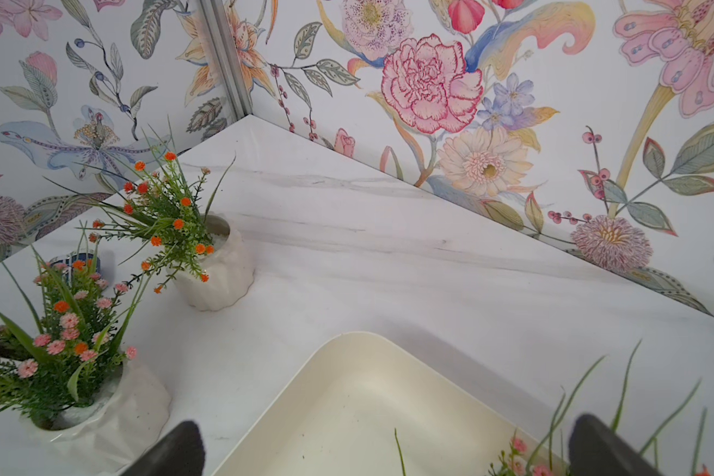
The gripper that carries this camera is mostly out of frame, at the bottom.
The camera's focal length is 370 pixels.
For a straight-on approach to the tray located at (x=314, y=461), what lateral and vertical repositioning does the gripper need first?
left 0.065 m, down 0.241 m

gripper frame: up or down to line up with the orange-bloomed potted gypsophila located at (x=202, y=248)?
down

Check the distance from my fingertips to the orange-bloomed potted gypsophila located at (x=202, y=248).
0.308 m

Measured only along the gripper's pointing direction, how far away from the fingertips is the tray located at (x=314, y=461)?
0.160 m

